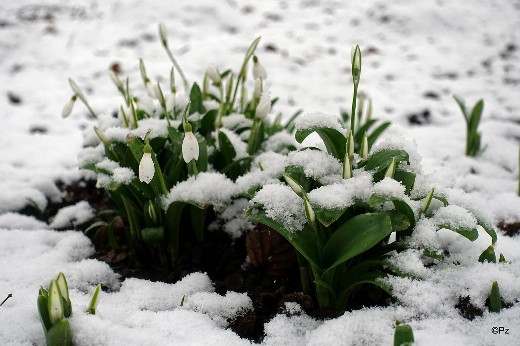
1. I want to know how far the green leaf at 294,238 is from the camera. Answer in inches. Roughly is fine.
8
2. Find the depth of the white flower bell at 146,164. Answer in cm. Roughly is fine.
22
